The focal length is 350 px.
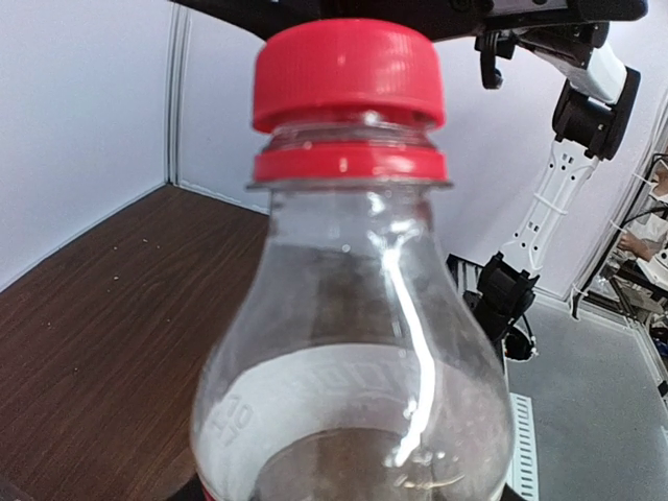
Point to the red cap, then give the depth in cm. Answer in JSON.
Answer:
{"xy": [348, 73], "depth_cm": 4.6}

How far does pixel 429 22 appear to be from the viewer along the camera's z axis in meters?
0.10

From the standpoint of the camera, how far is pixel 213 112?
2.366 feet

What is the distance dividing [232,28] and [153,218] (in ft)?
1.43

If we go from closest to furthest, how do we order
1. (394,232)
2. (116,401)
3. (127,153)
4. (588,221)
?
(394,232) → (116,401) → (588,221) → (127,153)

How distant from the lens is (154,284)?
19.46 inches

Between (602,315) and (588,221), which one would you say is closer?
(588,221)

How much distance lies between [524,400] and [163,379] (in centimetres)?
50.1

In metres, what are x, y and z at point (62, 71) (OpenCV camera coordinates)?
(-0.474, -0.320, 0.401)

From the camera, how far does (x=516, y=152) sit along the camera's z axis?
604 mm

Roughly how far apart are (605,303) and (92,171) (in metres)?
1.24

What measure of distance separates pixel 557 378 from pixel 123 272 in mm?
743

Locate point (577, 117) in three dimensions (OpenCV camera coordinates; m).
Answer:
(0.295, -0.181, 0.349)

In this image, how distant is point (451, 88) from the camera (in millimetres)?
580

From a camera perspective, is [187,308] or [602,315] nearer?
[187,308]

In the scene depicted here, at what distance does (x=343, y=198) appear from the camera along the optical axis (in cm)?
5.2

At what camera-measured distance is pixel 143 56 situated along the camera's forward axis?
1.876 feet

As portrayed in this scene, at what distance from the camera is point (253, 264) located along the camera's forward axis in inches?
23.22
